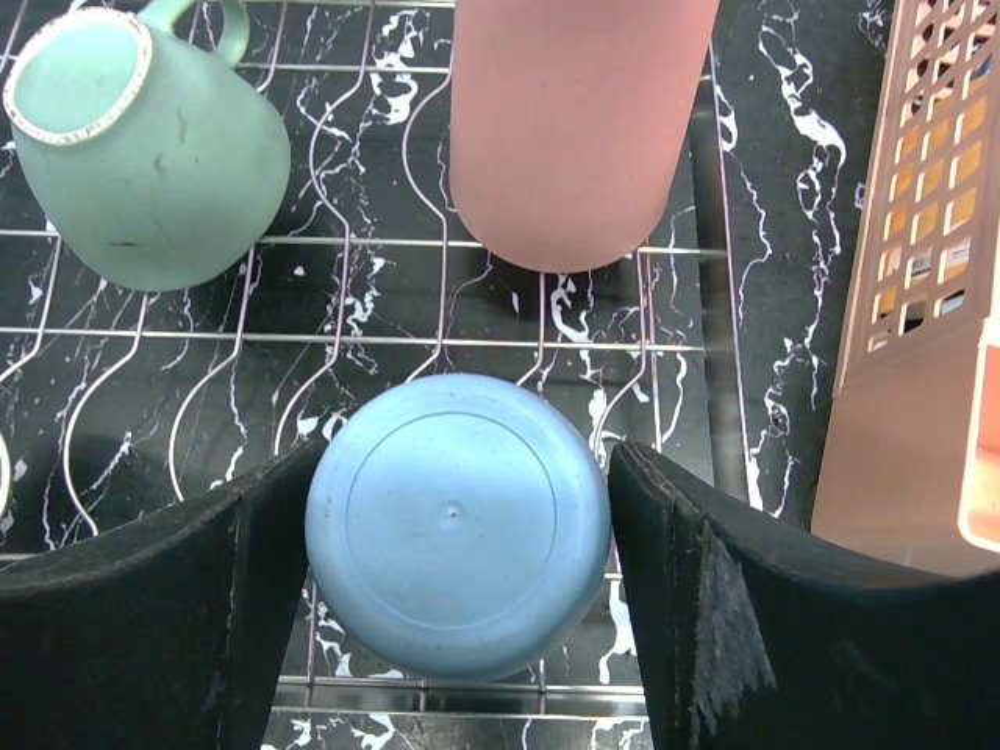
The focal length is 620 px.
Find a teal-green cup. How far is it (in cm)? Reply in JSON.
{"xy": [153, 157], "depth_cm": 19.2}
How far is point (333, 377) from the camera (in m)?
0.274
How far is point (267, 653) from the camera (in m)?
0.111
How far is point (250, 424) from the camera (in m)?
0.268
